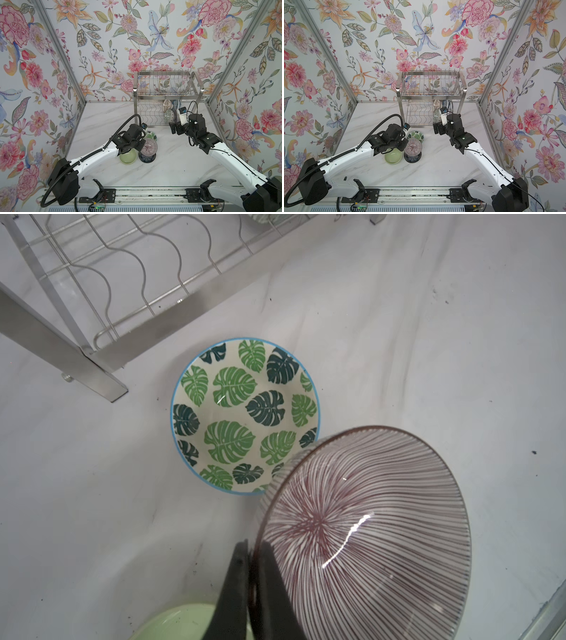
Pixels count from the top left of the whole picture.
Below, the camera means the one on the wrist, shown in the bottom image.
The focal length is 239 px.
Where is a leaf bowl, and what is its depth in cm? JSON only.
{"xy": [244, 417], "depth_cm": 24.1}
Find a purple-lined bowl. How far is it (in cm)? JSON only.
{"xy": [365, 534], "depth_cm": 13.9}
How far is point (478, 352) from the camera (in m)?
0.277
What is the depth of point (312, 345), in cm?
27.2
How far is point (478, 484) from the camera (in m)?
0.244
